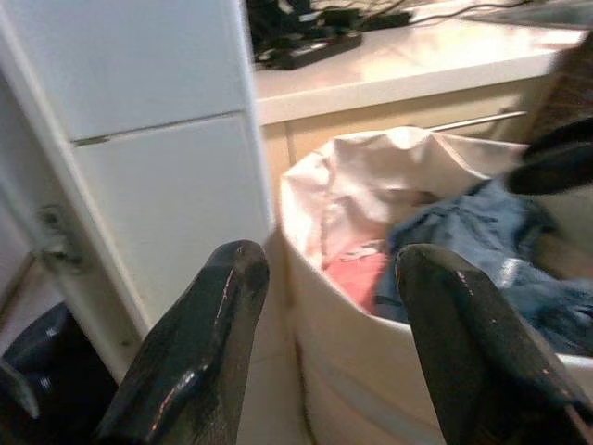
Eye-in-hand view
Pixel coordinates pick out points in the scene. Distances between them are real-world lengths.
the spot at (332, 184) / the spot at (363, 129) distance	12.0 centimeters
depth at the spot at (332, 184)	51.6 centimeters
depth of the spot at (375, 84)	53.2 centimeters
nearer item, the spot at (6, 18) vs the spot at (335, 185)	the spot at (6, 18)
